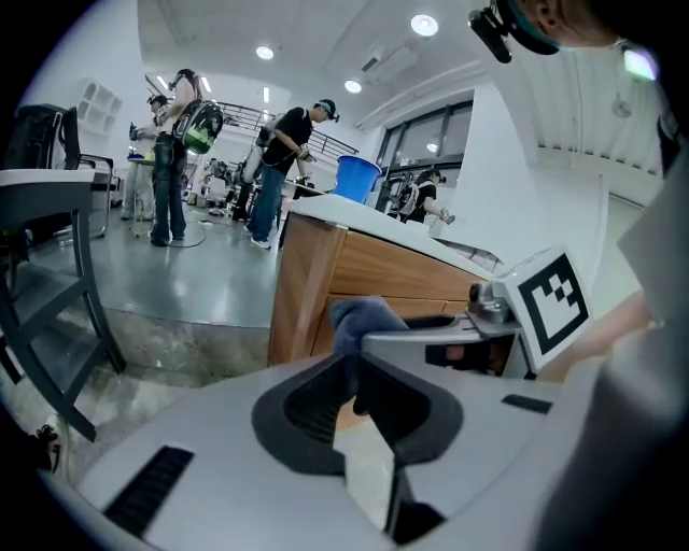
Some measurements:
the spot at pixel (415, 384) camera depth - 6.3 cm.
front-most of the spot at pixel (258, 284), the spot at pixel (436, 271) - The spot at pixel (436, 271).
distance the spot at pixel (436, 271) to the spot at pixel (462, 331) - 16.8 cm.
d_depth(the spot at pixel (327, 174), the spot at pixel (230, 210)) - 223.3 cm.
